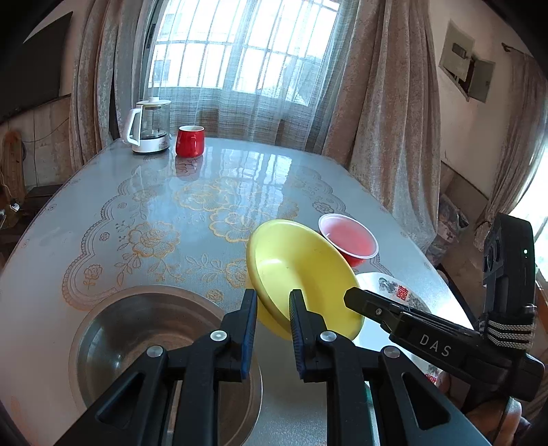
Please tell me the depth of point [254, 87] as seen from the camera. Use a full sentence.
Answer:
The range from the camera to point [254, 87] is 907 mm.
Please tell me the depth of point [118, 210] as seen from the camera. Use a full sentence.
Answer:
The range from the camera to point [118, 210] is 325 mm.
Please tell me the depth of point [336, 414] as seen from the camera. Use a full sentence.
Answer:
The range from the camera to point [336, 414] is 42 mm.
